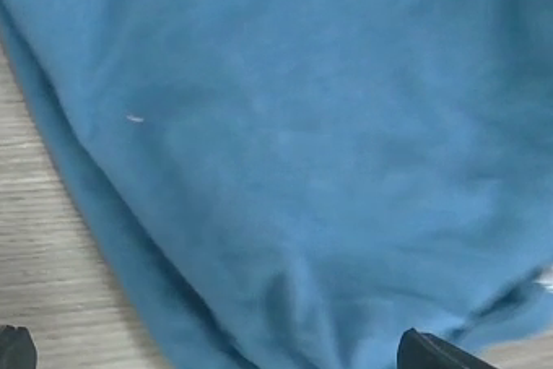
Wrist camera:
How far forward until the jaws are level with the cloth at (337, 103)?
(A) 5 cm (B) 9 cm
B
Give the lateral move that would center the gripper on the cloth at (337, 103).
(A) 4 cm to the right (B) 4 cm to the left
A
